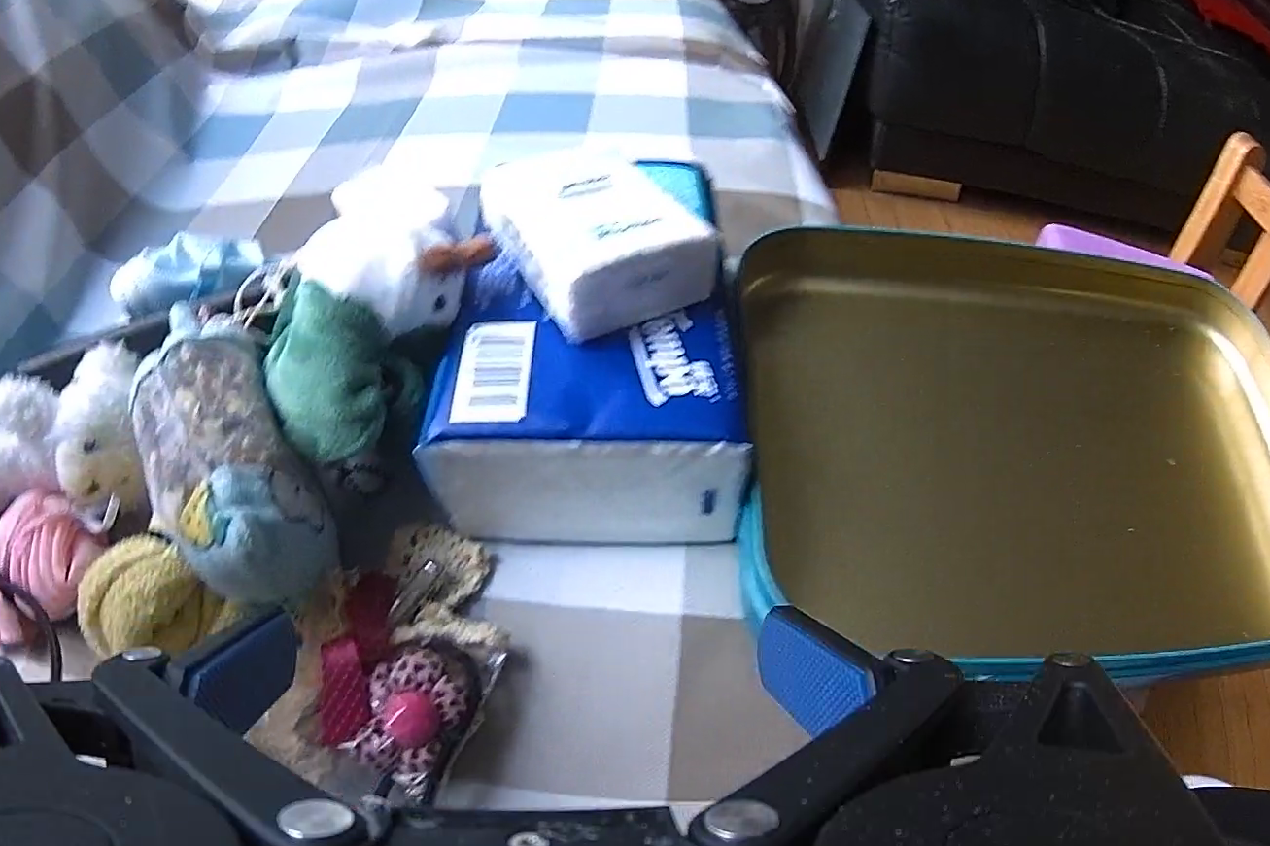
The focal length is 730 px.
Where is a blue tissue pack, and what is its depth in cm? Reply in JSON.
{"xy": [619, 437], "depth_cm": 20.0}
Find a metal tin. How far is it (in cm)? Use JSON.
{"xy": [1012, 455], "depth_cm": 24.4}
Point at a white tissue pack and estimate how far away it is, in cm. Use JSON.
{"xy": [608, 253], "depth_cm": 20.1}
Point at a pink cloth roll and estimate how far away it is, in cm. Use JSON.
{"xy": [47, 551], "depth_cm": 21.6}
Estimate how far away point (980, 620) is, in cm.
20.6
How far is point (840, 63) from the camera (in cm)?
91.3
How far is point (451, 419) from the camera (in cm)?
20.8
